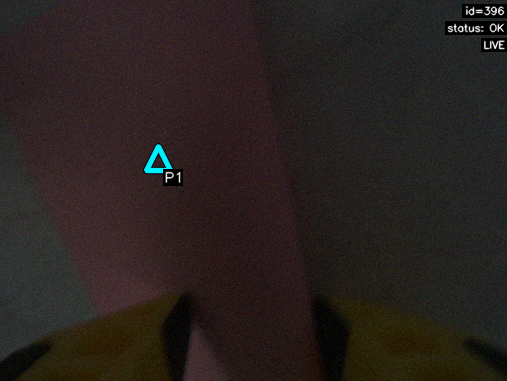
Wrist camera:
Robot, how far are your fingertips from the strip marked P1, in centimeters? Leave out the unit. 5.2
